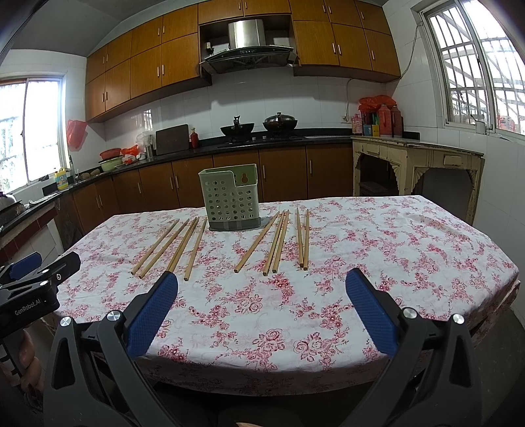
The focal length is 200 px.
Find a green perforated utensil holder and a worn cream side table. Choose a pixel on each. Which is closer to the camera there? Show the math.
Green perforated utensil holder: at (230, 197), depth ~ 46.0 cm
Worn cream side table: at (416, 154), depth ~ 75.9 cm
Compare the depths: 46.0 < 75.9
Answer: green perforated utensil holder
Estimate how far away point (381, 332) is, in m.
0.066
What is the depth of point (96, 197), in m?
1.442
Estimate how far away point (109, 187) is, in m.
1.629
